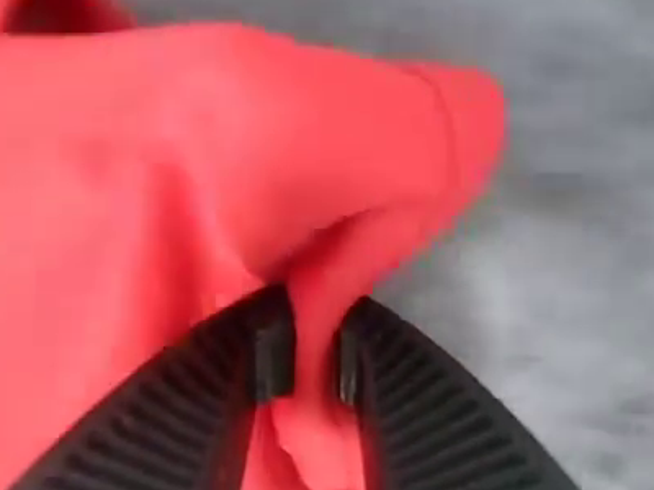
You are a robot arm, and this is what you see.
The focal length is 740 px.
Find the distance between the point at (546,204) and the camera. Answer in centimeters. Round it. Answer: It's roughly 14 centimeters from the lens.
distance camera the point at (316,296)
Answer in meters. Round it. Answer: Close to 0.12 meters.
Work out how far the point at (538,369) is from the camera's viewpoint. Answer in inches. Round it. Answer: Roughly 6 inches from the viewpoint.
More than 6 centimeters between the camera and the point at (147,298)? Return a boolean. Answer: True
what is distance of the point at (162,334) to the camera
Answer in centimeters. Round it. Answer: 12 centimeters, roughly.
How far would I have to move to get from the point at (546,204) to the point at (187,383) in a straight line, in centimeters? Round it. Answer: ~7 centimeters
